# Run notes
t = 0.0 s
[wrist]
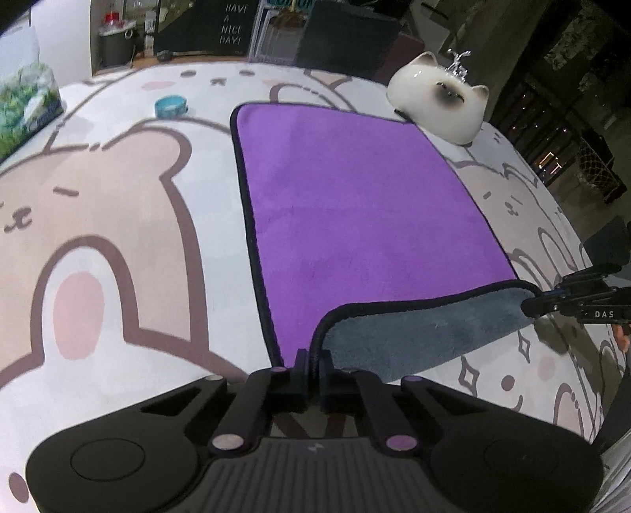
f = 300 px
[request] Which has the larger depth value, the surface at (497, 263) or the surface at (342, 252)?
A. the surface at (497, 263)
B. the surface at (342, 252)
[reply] A.
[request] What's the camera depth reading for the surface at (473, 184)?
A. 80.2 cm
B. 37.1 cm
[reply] B.
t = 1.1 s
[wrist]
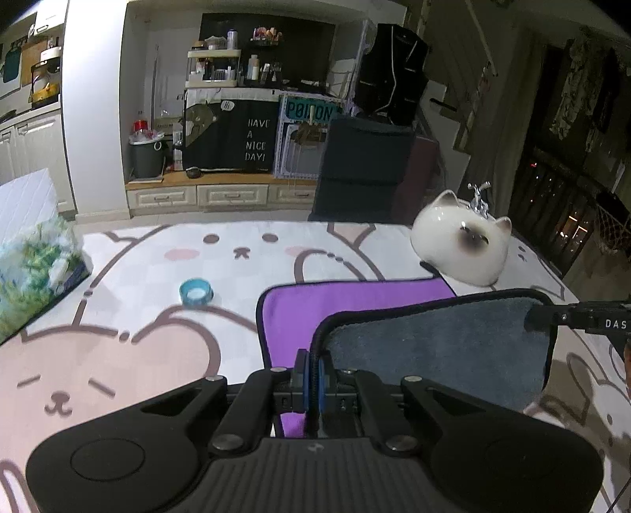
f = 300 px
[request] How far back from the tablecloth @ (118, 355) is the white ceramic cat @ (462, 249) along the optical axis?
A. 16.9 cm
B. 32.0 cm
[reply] A.
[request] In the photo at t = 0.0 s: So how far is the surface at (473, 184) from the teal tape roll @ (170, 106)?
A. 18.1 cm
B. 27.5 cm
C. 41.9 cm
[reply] C.
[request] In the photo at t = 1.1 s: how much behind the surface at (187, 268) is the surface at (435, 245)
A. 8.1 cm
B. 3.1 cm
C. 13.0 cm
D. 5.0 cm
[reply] A.
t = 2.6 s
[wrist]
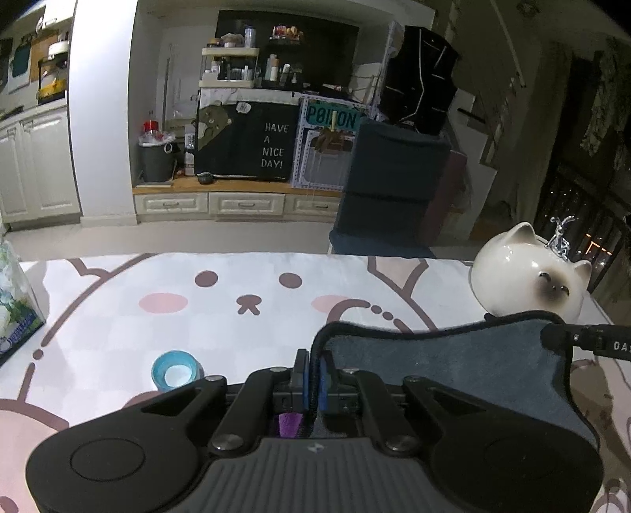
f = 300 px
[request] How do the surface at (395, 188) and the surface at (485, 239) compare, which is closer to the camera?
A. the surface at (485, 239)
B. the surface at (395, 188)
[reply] B.
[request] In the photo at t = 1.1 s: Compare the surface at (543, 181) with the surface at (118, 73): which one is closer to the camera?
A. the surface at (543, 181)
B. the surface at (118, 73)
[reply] B.
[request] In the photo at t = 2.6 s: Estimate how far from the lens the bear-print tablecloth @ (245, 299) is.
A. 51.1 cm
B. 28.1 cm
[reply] B.
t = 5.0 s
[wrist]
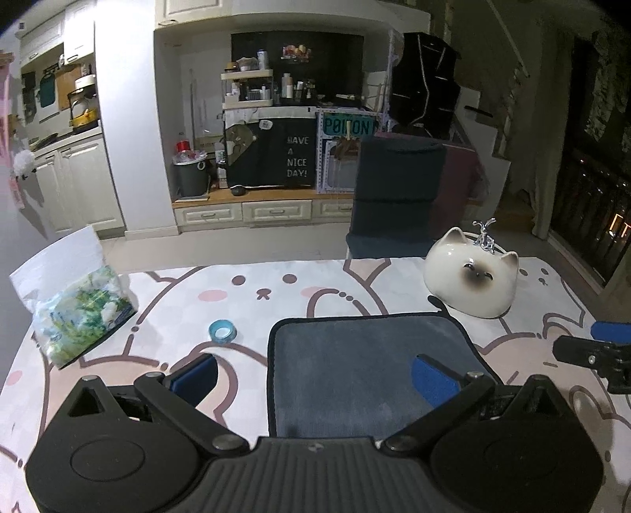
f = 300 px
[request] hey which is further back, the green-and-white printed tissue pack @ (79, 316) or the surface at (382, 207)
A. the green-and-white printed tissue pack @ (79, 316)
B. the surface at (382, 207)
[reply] B.
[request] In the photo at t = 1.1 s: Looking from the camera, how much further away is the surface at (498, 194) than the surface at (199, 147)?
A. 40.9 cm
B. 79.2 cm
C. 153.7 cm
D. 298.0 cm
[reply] B.
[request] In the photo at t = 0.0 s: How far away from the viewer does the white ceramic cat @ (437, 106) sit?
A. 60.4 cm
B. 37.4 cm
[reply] B.
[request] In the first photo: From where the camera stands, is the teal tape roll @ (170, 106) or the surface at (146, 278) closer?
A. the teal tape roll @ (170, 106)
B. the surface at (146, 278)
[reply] B.
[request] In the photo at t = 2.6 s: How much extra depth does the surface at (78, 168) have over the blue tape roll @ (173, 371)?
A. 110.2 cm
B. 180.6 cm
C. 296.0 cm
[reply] A.
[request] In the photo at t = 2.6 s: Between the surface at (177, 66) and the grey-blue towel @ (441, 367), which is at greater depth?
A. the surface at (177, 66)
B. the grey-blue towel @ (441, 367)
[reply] A.
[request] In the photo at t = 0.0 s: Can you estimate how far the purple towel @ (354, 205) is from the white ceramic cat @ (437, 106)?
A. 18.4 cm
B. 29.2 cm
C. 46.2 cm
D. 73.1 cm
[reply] B.
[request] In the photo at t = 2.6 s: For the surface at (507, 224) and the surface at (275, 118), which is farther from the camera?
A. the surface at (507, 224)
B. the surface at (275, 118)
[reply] A.
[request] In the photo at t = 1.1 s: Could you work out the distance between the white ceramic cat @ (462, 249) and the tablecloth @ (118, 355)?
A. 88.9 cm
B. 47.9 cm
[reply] B.
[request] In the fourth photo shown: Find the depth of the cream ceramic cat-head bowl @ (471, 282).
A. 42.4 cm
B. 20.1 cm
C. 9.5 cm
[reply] A.
